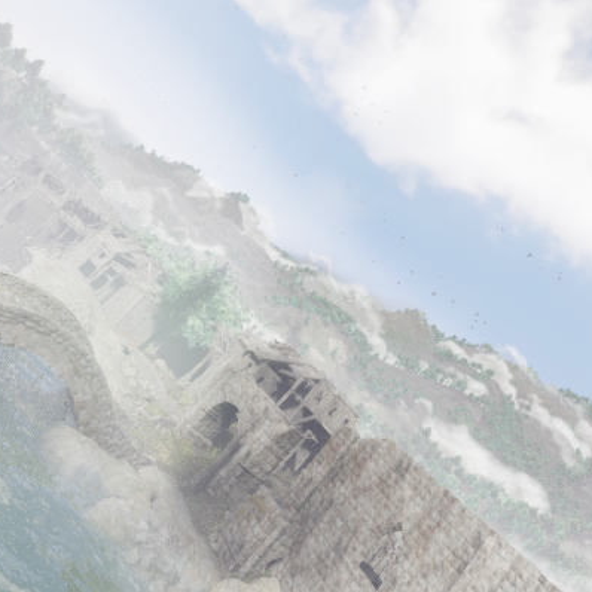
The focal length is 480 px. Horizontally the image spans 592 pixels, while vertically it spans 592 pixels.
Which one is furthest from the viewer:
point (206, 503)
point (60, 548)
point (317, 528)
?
point (206, 503)

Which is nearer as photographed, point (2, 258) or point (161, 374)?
point (161, 374)

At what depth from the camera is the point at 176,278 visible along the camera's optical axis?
2128 inches

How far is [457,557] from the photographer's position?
78.3 ft

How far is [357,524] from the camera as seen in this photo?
27026 millimetres

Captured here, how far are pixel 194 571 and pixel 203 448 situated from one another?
1275cm

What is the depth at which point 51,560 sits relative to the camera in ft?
62.3

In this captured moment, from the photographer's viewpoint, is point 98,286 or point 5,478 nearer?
point 5,478

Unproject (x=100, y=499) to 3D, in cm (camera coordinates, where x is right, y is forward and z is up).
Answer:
(-949, 2456, -953)

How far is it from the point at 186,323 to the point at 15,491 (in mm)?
32735

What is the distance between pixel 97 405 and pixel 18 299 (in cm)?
671

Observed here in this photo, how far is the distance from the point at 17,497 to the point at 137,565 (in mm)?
5961

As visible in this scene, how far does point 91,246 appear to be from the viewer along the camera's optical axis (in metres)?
66.7

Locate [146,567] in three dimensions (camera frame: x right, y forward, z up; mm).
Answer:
(-6555, 22634, -11527)

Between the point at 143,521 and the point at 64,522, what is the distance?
419 cm

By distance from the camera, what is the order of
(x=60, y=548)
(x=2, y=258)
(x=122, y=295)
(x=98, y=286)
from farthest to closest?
(x=98, y=286), (x=122, y=295), (x=2, y=258), (x=60, y=548)

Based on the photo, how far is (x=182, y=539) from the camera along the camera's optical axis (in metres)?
26.2

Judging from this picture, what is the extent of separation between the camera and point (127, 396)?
35705mm

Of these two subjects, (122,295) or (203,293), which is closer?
(203,293)

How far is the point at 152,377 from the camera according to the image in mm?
42908

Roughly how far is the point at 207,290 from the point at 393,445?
30.4m

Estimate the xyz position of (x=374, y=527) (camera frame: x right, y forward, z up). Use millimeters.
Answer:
(3927, 26520, -11519)

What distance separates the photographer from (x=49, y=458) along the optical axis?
23.8 metres
